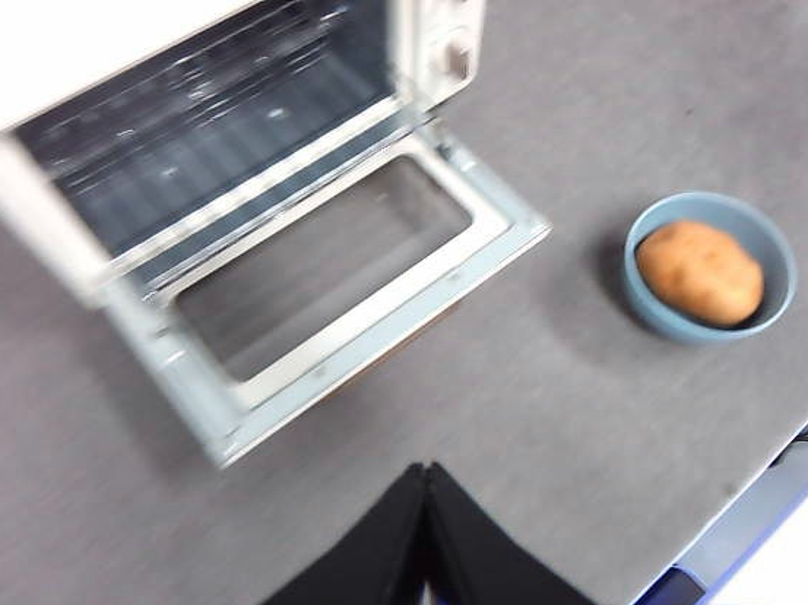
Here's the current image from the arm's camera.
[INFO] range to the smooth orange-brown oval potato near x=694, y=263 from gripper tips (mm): 417
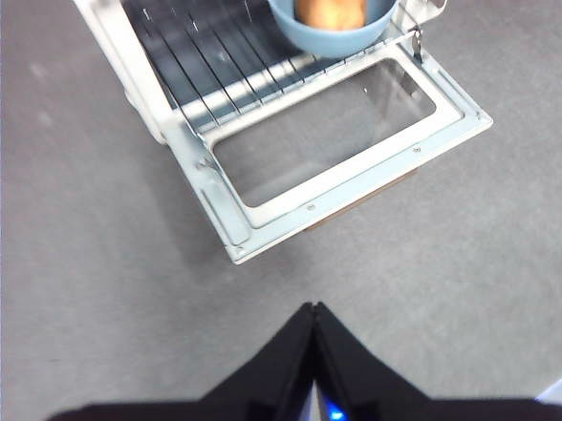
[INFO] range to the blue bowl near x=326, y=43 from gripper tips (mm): 344
